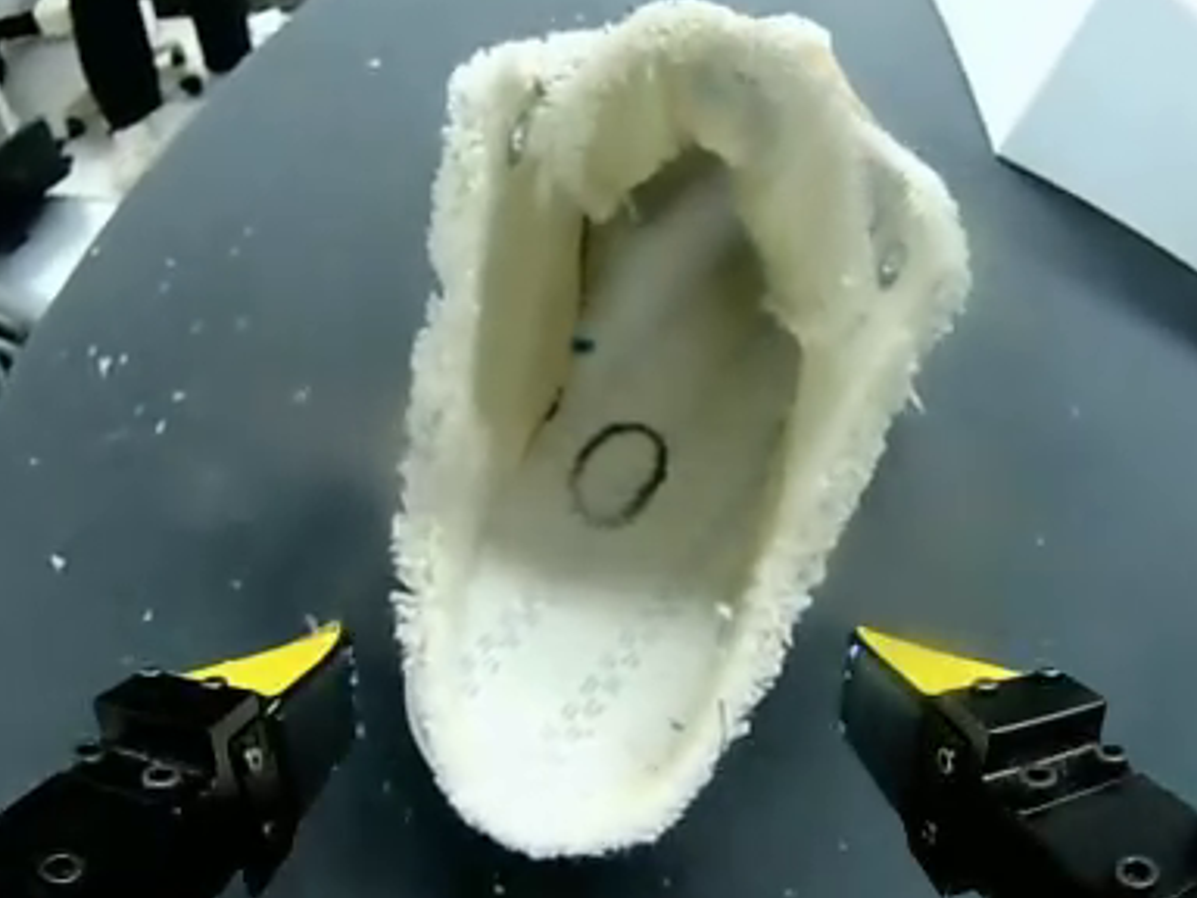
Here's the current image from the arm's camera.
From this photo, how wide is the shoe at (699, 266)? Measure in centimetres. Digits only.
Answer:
8.2
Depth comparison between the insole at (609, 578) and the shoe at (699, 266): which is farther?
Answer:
shoe
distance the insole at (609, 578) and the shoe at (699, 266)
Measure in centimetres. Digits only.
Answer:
10.5
